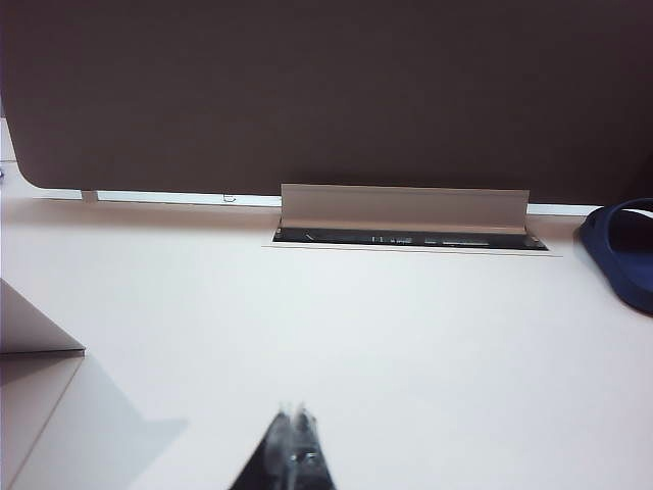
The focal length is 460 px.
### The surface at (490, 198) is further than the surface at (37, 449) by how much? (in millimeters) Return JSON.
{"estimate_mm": 388}

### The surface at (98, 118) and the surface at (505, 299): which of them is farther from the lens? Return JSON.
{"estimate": "surface at (98, 118)"}

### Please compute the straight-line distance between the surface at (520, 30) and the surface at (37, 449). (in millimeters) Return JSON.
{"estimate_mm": 671}

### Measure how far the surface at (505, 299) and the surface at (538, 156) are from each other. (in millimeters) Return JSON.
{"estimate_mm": 284}

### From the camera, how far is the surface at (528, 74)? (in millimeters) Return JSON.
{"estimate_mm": 629}

